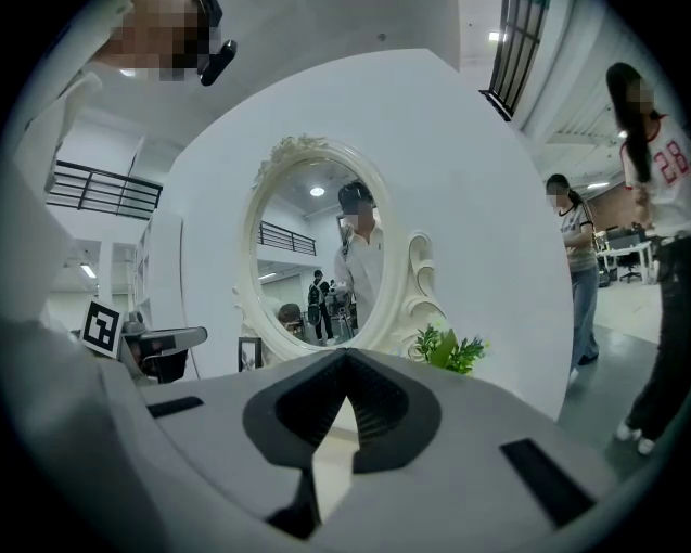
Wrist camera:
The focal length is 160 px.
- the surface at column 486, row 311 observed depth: 28.3 cm
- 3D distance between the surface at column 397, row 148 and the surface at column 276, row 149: 39.2 cm
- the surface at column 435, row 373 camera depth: 7.1 cm
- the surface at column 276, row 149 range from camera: 43.9 cm
